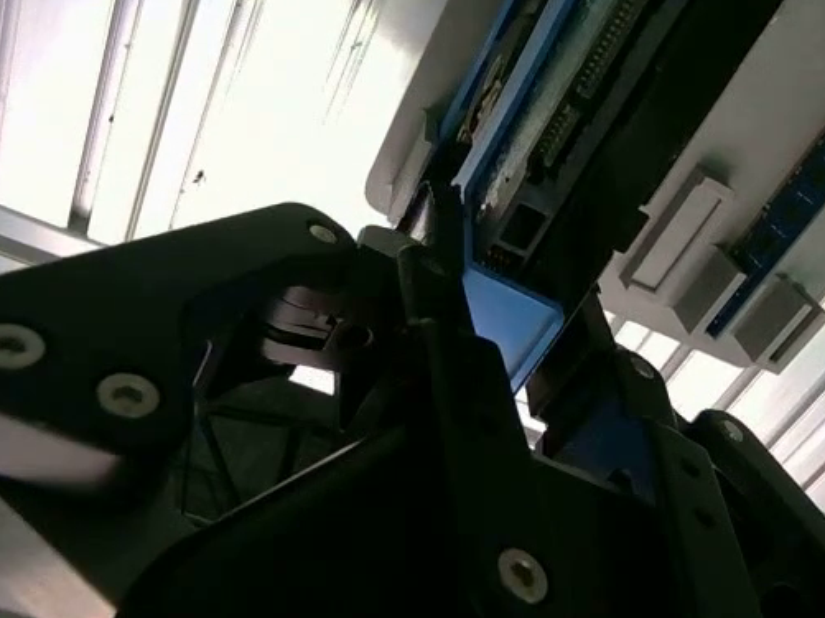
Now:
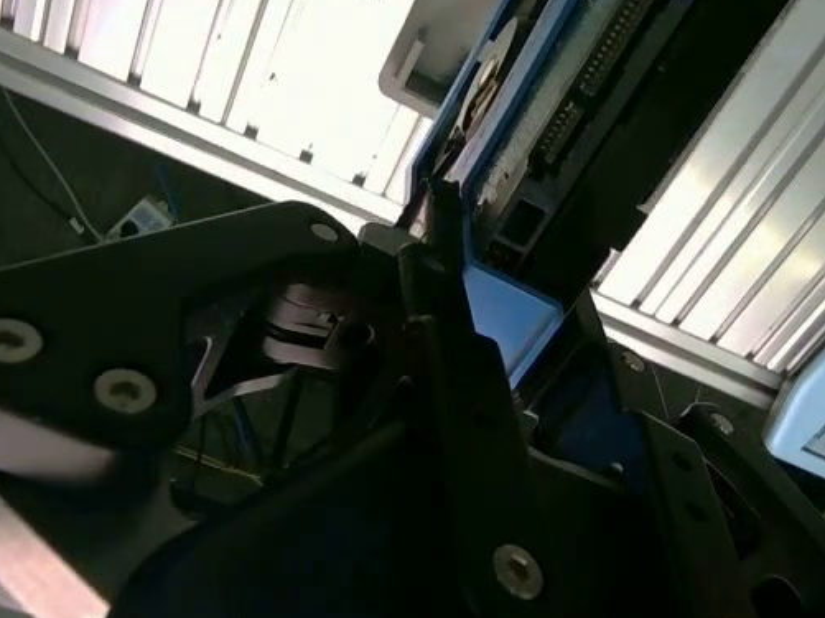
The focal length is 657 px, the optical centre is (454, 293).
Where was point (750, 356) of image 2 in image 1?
out of view
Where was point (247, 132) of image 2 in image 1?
hidden
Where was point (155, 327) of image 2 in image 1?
on the gripper
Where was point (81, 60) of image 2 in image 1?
out of view
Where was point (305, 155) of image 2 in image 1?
hidden
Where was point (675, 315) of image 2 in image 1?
hidden
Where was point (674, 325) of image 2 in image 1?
hidden
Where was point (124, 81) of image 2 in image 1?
out of view
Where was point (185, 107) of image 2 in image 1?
[65, 226]
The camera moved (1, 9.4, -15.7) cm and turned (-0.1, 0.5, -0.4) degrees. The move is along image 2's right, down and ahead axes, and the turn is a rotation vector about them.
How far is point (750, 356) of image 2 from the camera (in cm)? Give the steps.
Match in image 1: out of view, so can't triangulate
Depth ≈ 55.6 cm
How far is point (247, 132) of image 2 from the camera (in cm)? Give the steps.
Match in image 1: hidden, so can't triangulate
Depth ≈ 44.7 cm
